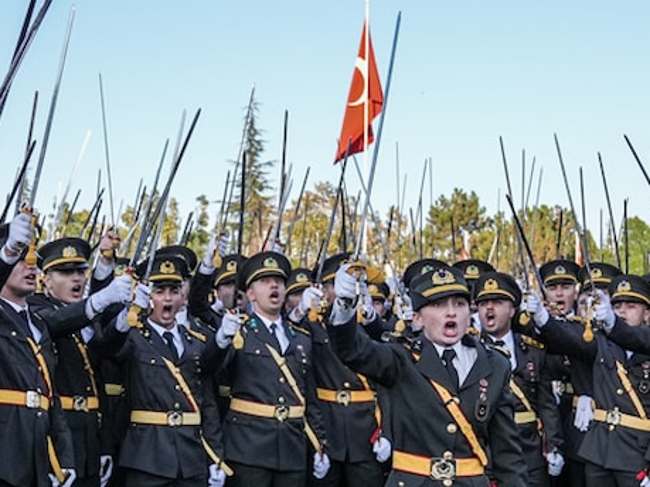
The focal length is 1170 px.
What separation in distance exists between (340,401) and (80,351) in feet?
8.30

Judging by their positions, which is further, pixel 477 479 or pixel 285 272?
pixel 285 272

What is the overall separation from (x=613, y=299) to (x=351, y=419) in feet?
8.04

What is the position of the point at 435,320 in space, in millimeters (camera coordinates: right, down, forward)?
(576, 403, 6073)

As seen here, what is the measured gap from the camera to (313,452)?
964cm

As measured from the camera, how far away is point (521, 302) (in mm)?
8596

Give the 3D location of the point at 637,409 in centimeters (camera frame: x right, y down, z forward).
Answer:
(245, 130, 911)

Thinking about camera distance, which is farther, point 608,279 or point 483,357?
point 608,279

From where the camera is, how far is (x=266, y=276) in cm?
926

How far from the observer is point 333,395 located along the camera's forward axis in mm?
9980

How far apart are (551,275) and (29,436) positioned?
5.25 meters

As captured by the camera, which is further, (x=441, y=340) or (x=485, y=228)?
(x=485, y=228)

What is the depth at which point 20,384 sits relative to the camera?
737 cm

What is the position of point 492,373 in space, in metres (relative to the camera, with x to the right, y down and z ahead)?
(0.87, 0.67, 6.05)

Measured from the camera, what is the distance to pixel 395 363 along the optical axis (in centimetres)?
593

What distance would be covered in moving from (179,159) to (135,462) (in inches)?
86.6

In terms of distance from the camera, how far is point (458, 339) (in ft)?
19.7

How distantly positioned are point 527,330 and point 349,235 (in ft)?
34.7

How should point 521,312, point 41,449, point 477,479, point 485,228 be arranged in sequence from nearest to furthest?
point 477,479, point 41,449, point 521,312, point 485,228

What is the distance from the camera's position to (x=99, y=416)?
8.68 metres

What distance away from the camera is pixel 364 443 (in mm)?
9880

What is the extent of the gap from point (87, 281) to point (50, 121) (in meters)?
1.39

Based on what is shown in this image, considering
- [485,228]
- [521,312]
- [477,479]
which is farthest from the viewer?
[485,228]
